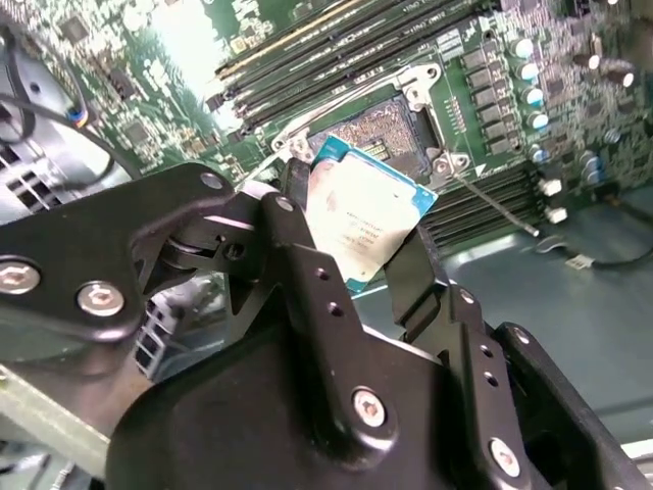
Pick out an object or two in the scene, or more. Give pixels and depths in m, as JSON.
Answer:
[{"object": "cpu", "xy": [369, 216], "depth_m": 0.151}]

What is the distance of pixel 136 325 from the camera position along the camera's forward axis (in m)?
0.063

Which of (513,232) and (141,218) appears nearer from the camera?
(141,218)

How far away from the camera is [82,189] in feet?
0.920

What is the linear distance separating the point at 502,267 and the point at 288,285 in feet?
0.684

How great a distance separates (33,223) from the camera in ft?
0.225

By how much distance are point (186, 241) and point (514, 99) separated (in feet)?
0.662

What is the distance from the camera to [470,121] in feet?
0.758

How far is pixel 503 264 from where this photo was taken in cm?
25.8

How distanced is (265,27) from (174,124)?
0.257 feet

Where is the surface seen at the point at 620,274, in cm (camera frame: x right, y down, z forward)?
(15.6, 1.7, 21.1)

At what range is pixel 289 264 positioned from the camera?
89 millimetres

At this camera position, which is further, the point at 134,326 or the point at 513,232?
the point at 513,232

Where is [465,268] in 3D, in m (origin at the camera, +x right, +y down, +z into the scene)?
(0.094, 0.018, 0.270)

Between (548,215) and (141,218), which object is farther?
(548,215)

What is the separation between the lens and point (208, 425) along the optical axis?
0.186 feet

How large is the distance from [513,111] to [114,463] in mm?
243

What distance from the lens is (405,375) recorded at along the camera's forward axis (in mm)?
86
